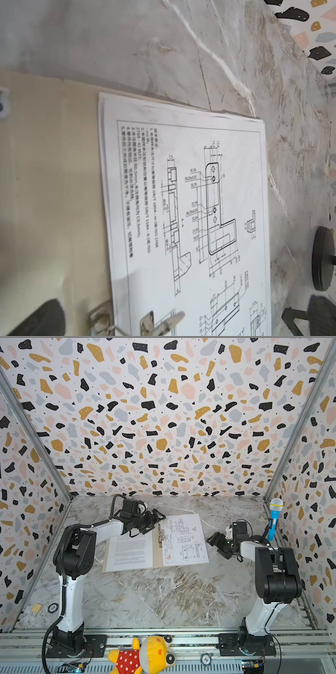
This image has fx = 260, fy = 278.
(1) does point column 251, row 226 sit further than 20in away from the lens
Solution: No
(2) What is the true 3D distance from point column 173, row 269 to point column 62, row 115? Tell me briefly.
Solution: Around 4.6in.
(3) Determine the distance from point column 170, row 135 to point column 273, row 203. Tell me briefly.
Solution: Just about 8.0in.
